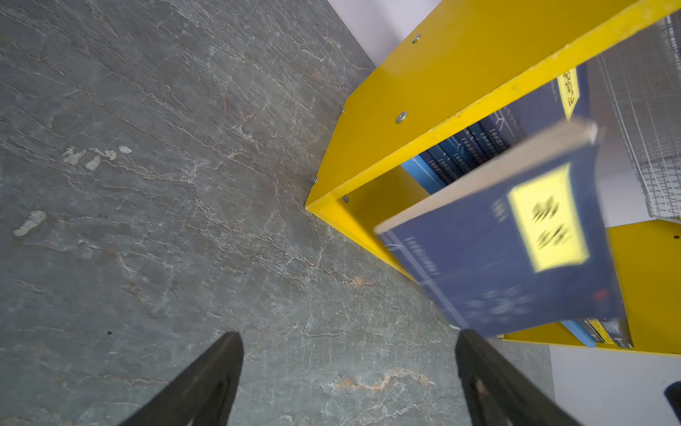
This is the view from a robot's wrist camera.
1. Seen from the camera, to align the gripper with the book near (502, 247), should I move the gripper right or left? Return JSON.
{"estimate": "right"}
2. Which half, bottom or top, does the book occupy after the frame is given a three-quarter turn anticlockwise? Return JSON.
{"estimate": "bottom"}
